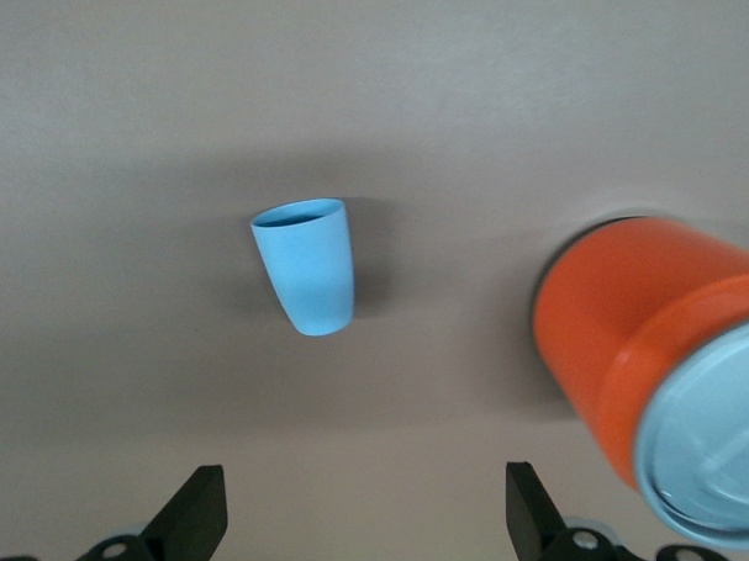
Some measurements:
The lateral and vertical move bringing the gripper in line with the small light-blue cup located at (302, 239) is 6 cm to the left and 8 cm up.
Moving straight along its axis, the tool tip reaches the level of the small light-blue cup located at (302, 239) after 23 cm.
To center the orange can located at (662, 321) on the tool axis, the gripper moves 17 cm to the right and 3 cm up.
Moving straight along its axis, the tool tip reaches the level of the orange can located at (662, 321) after 12 cm.
